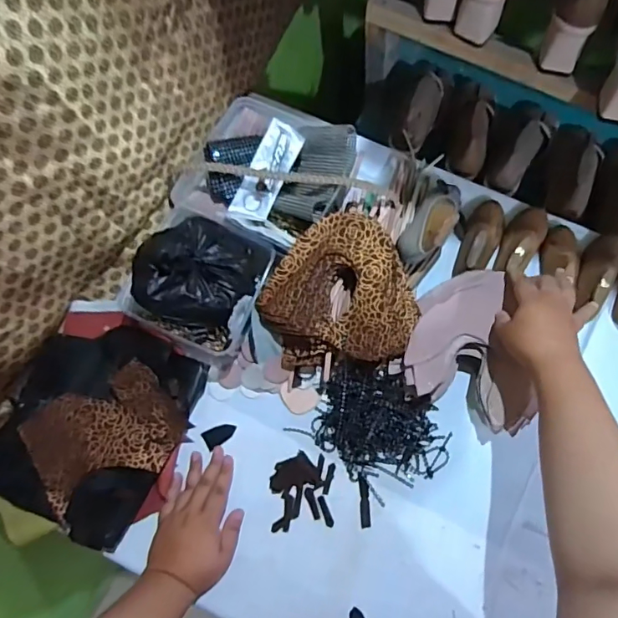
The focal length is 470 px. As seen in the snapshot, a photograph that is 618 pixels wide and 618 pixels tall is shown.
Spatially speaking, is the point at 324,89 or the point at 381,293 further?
the point at 324,89

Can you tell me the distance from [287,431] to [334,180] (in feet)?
1.122

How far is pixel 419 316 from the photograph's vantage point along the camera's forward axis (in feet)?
1.946

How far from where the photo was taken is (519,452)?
0.572m

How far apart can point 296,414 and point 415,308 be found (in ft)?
0.687

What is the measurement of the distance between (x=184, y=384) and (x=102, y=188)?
256mm

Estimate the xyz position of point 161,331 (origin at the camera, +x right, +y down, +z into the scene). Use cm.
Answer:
(-18.7, 3.5, 63.7)

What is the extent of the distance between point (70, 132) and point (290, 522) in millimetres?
501

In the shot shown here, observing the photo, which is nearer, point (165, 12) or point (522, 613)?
point (522, 613)

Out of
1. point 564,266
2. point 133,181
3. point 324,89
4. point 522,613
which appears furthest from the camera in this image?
point 324,89

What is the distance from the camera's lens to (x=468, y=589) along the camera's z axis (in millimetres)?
518

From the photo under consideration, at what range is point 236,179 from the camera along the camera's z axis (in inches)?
27.23

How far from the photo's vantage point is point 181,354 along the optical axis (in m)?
0.641

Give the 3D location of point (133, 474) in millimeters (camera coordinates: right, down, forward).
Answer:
(-211, 206, 577)

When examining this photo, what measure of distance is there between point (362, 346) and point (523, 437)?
0.243 metres

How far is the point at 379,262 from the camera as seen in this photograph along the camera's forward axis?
23.59 inches

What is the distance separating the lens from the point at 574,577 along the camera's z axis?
33.4 centimetres

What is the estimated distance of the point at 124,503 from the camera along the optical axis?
1.868ft

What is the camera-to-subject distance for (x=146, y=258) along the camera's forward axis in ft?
2.003

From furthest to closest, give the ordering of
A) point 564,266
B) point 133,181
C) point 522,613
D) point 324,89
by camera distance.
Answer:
point 324,89 → point 133,181 → point 564,266 → point 522,613

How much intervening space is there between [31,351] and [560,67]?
0.786 meters

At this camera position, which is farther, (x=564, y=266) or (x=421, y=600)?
(x=564, y=266)

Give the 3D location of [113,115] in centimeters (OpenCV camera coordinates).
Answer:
(-21.7, -21.1, 59.8)
